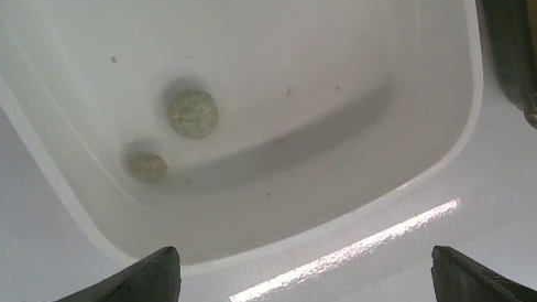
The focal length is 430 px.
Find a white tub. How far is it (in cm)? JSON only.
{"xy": [333, 49], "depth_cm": 33.0}
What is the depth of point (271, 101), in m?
0.33
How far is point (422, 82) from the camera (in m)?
0.33
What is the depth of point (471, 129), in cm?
29.6
